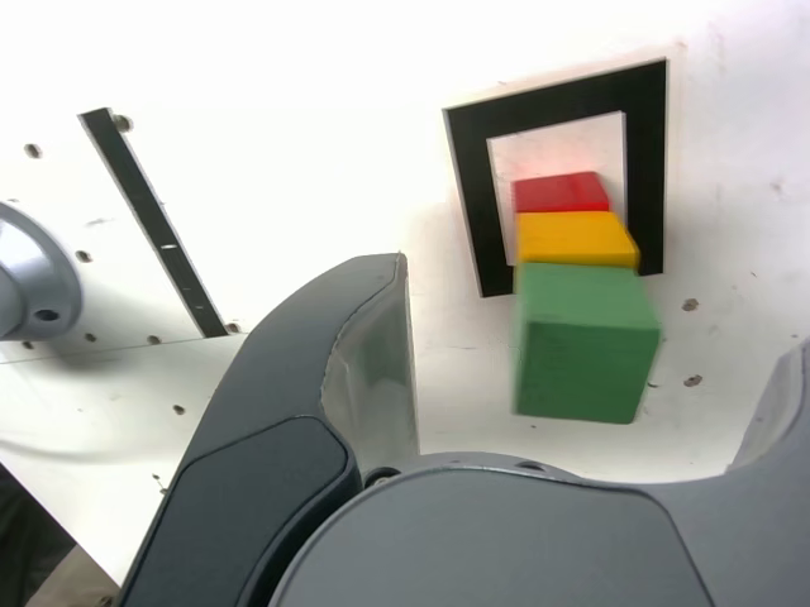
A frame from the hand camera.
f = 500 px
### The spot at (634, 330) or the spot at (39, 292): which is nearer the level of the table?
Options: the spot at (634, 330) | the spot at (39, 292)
the spot at (39, 292)

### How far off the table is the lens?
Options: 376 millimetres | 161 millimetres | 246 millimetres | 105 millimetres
246 millimetres

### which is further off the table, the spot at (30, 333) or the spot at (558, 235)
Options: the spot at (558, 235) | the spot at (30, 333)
the spot at (558, 235)

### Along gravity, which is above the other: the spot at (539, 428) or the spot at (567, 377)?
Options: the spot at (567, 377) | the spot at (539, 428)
the spot at (567, 377)

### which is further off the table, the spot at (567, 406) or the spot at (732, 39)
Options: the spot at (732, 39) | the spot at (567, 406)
the spot at (567, 406)

